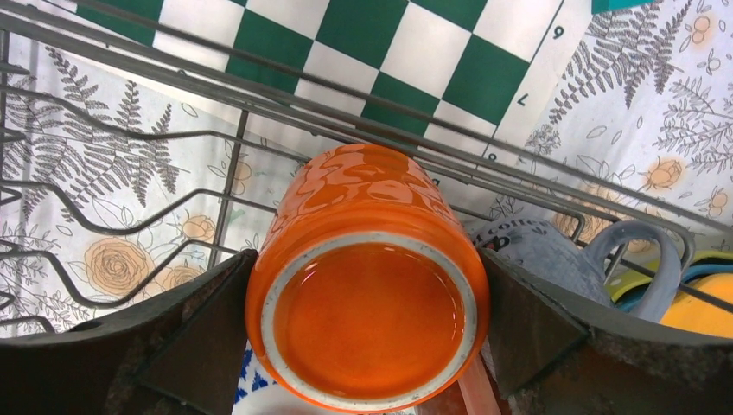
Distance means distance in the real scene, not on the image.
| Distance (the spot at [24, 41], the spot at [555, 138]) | 28.6 cm |
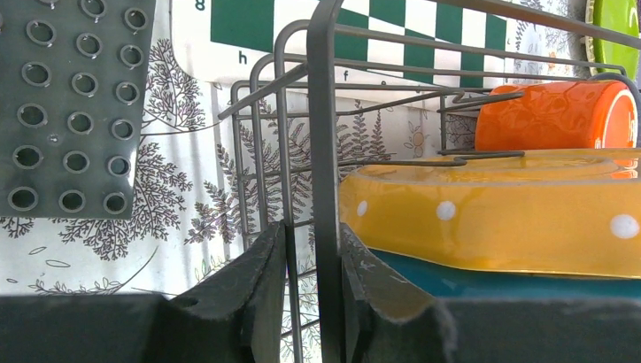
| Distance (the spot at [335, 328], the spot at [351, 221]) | 5.7 cm |
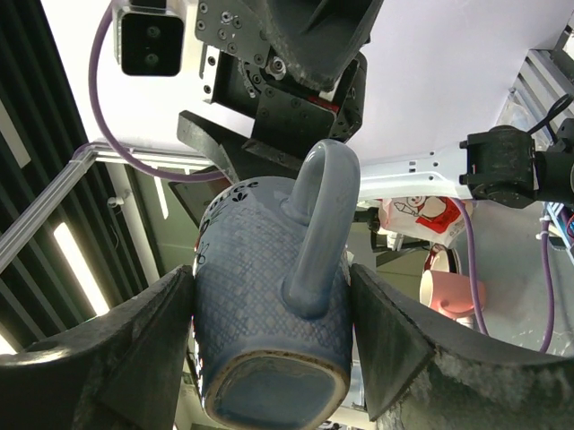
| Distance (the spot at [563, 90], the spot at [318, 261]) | 60.3 cm |
